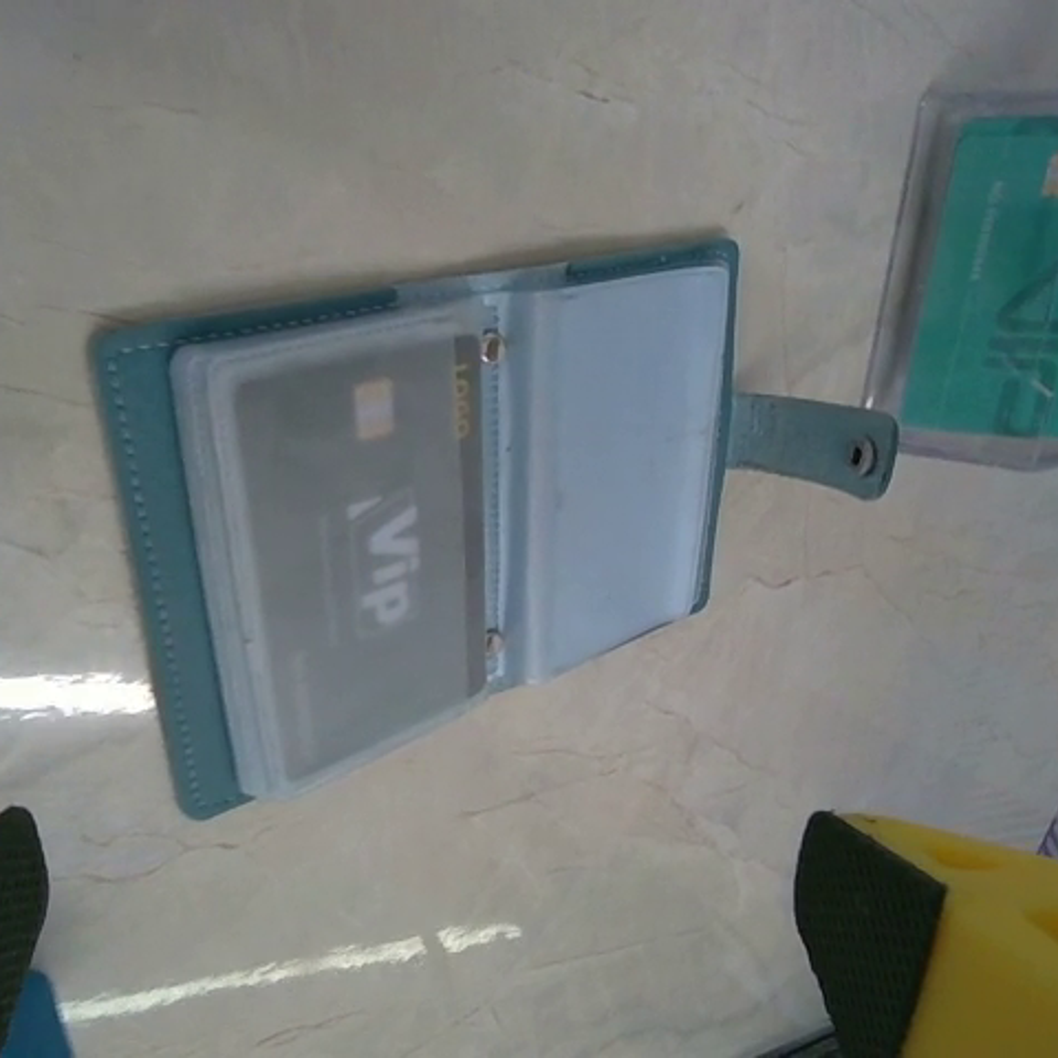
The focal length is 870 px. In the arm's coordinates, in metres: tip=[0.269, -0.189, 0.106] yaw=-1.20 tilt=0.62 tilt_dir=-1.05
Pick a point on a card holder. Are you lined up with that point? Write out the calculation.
Card holder: at (164, 618)
Where the gripper would land if it went straight down: (145, 590)
Error right in the picture ~ 0.003 m
Error up in the picture ~ -0.006 m
Picture right, in the arm's axes = (cos(yaw), sin(yaw)) = (cos(-1.20), sin(-1.20)) = (0.362, -0.932)
Picture up, in the arm's axes = (-sin(yaw), cos(yaw)) = (0.932, 0.362)
Move = error right * picture right + error up * picture up = 0.003 * (0.362, -0.932) + (-0.006) * (0.932, 0.362) = (-0.005, -0.005) m
Goal = tip + move = (0.269, -0.189) + (-0.005, -0.005) = (0.264, -0.194) m
Length of the move = sqrt((-0.005)**2 + (-0.005)**2) = 0.007 m
Lined up (within 0.02 m)? 0.007 < 0.02, so yes
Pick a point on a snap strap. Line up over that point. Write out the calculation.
Snap strap: at (818, 439)
Where the gripper would land if it went straight down: (145, 590)
Error right in the picture ~ 0.154 m
Error up in the picture ~ 0.011 m
Picture right, in the arm's axes = (cos(yaw), sin(yaw)) = (cos(-1.20), sin(-1.20)) = (0.362, -0.932)
Picture up, in the arm's axes = (-sin(yaw), cos(yaw)) = (0.932, 0.362)
Move = error right * picture right + error up * picture up = 0.154 * (0.362, -0.932) + 0.011 * (0.932, 0.362) = (0.066, -0.140) m
Goal = tip + move = (0.269, -0.189) + (0.066, -0.140) = (0.335, -0.329) m
Length of the move = sqrt(0.066**2 + (-0.140)**2) = 0.155 m
Lined up before moving (within 0.02 m)? 0.155 >= 0.02, so no
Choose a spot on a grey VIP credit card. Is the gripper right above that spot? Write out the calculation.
Grey VIP credit card: at (360, 541)
Where the gripper would land if it went straight down: (145, 590)
Error right in the picture ~ 0.041 m
Error up in the picture ~ 0.002 m
Picture right, in the arm's axes = (cos(yaw), sin(yaw)) = (cos(-1.20), sin(-1.20)) = (0.362, -0.932)
Picture up, in the arm's axes = (-sin(yaw), cos(yaw)) = (0.932, 0.362)
Move = error right * picture right + error up * picture up = 0.041 * (0.362, -0.932) + 0.002 * (0.932, 0.362) = (0.017, -0.037) m
Goal = tip + move = (0.269, -0.189) + (0.017, -0.037) = (0.286, -0.226) m
Length of the move = sqrt(0.017**2 + (-0.037)**2) = 0.041 m
Lined up (within 0.02 m)? 0.041 >= 0.02, so no
